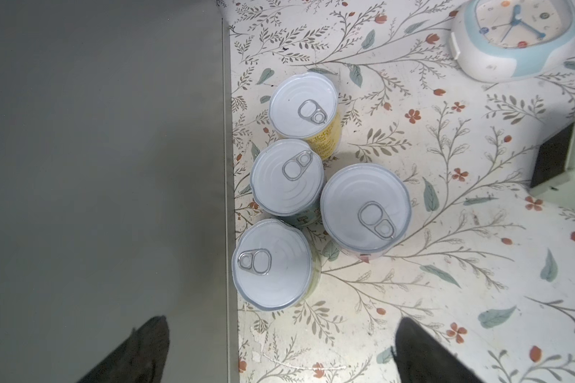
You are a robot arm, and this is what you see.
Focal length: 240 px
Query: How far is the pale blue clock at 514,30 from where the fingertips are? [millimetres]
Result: Approximately 353 millimetres
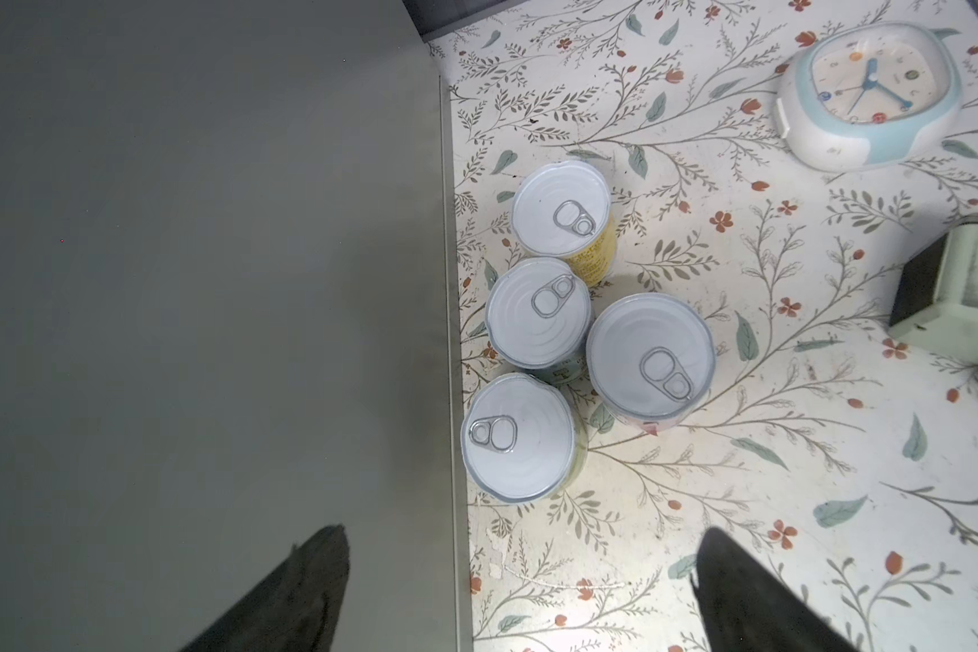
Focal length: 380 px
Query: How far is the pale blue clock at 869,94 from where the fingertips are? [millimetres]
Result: Approximately 367 millimetres
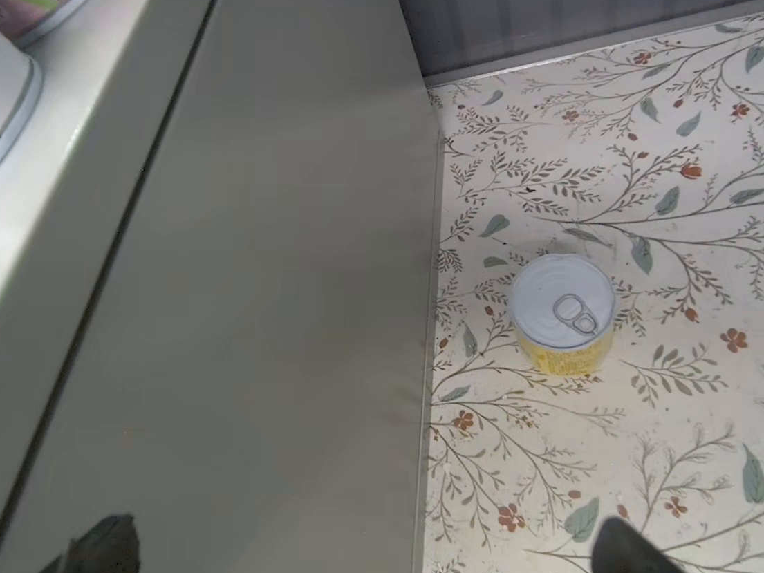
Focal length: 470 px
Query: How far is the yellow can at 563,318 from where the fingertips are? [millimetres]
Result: Approximately 289 millimetres
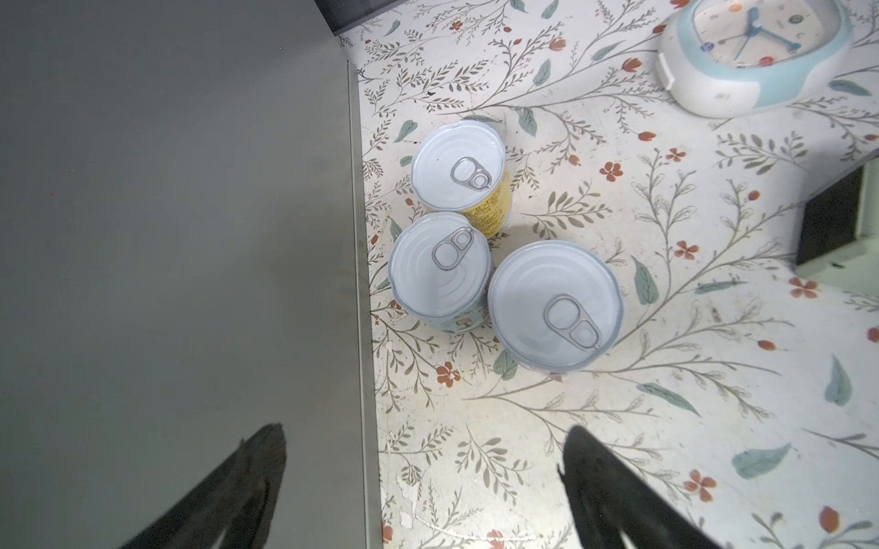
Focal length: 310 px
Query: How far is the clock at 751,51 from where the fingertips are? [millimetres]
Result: Approximately 330 millimetres
